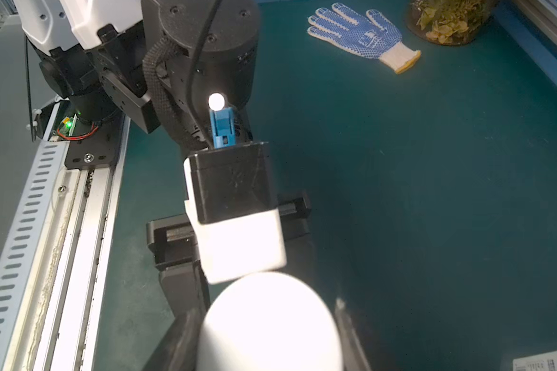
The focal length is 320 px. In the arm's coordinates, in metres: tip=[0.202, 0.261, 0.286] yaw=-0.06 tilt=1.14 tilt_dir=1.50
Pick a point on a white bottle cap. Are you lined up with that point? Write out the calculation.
White bottle cap: pixel (269, 356)
Going straight down, the gripper lands at: (276, 333)
Error right in the picture ≈ -0.003 m
Error up in the picture ≈ -0.007 m
Picture right, in the arm's axes = (cos(yaw), sin(yaw)) = (cos(-0.06), sin(-0.06)) = (0.998, -0.060)
Picture up, in the arm's axes = (-sin(yaw), cos(yaw)) = (0.060, 0.998)
Move = error right × picture right + error up × picture up = -0.003 × (0.998, -0.060) + (-0.007) × (0.060, 0.998) = (-0.003, -0.007) m
Target = tip + move = (0.202, 0.261) + (-0.003, -0.007) = (0.199, 0.254) m
Distance to move = √((-0.003)² + (-0.007)²) = 0.008 m
Lined up (within 0.02 m)? 0.008 < 0.02, so yes
